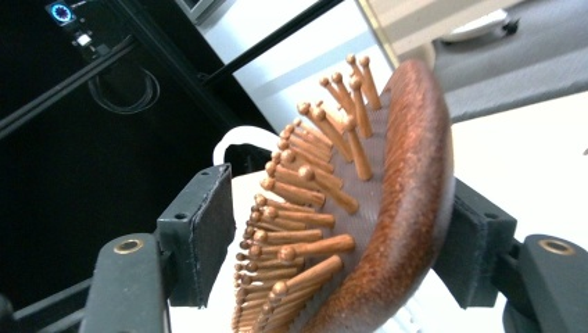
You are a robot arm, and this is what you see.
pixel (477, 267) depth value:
7 cm
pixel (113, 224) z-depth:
120 cm
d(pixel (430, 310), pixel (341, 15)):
125 cm
